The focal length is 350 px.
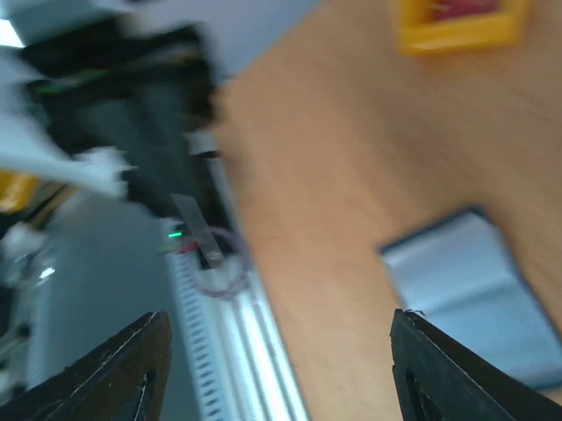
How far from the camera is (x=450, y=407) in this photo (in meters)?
0.06

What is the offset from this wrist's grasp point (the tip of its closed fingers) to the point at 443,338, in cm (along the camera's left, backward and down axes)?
(-3.4, 2.3, -0.6)

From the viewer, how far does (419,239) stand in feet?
1.09

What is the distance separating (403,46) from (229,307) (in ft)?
1.27

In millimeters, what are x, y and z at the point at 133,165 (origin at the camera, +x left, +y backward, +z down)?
(74, -174, -22)

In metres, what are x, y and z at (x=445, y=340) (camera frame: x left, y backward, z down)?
(-0.035, -0.072, 0.028)

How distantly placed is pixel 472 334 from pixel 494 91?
0.25 meters

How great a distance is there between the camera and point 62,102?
0.16m

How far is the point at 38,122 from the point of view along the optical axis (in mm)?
165

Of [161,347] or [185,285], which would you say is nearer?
[161,347]

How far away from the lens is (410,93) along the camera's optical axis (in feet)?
1.38

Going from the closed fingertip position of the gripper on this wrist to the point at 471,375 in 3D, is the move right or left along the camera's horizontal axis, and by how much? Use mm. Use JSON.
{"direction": "right", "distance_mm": 33}

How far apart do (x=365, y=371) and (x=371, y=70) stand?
37.4cm

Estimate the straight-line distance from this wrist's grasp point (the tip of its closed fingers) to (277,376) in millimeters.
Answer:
322

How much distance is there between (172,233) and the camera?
54.4 centimetres

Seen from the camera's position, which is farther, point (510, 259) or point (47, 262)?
point (47, 262)

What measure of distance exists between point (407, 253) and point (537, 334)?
11.7 cm

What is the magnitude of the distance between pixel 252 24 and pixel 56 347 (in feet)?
2.29

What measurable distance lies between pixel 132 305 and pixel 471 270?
1.575ft

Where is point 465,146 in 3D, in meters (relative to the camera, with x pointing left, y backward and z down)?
(-0.198, -0.363, -0.066)

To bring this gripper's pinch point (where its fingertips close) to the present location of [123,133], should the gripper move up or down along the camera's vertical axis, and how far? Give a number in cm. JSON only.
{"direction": "up", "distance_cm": 7.0}

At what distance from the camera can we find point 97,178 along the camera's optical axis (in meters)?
0.40

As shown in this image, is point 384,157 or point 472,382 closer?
point 472,382

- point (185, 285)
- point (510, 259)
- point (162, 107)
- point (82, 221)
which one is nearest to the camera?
point (162, 107)

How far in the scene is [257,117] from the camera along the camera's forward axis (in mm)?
556

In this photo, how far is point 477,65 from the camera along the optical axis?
1.275ft

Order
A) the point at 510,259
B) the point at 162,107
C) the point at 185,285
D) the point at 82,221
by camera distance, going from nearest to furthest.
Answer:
1. the point at 162,107
2. the point at 510,259
3. the point at 185,285
4. the point at 82,221
